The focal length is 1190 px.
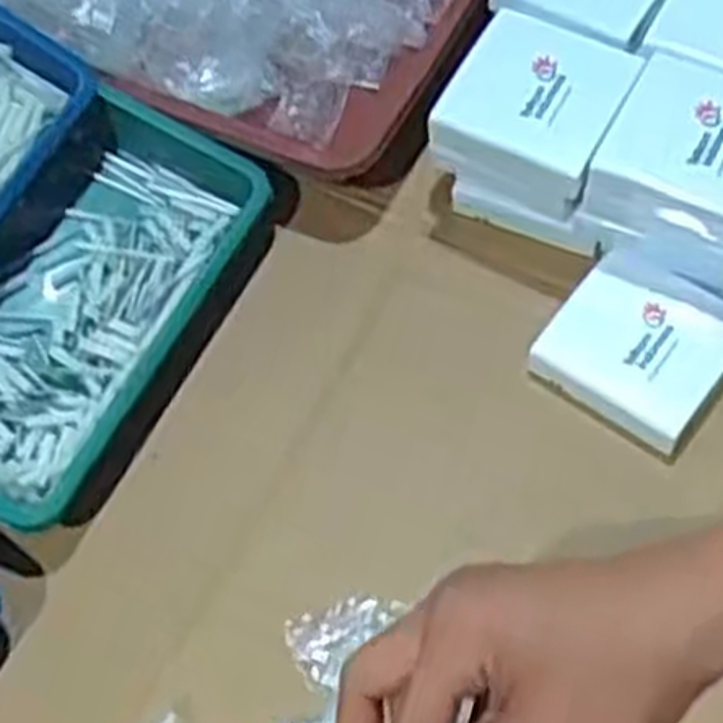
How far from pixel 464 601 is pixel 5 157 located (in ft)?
1.194

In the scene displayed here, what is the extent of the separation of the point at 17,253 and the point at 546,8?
1.037 feet

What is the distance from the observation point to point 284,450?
690 mm

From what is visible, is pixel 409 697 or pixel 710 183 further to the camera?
pixel 710 183

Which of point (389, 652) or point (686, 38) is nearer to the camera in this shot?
point (389, 652)

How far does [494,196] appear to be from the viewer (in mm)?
655

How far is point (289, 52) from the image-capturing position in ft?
2.315

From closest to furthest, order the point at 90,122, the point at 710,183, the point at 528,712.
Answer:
the point at 528,712 < the point at 710,183 < the point at 90,122

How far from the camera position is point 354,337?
0.679 meters

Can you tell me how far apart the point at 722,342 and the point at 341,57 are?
279mm

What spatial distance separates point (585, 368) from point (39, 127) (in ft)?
1.046

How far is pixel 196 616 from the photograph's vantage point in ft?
2.235

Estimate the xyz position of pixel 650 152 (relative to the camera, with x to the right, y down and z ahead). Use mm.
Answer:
(143, -104, 591)

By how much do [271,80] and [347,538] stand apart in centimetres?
27.2

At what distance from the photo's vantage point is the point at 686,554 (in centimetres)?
42.3

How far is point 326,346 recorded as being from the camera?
685 mm

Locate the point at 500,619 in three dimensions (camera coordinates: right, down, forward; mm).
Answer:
(47, 88, 416)

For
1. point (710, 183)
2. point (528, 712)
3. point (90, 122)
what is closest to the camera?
point (528, 712)

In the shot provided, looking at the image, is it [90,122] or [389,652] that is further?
[90,122]

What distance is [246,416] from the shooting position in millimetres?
699

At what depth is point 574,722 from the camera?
0.408m

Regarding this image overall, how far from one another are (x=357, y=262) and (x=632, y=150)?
168 mm

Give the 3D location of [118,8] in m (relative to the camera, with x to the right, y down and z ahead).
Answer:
(-0.146, -0.212, 0.701)
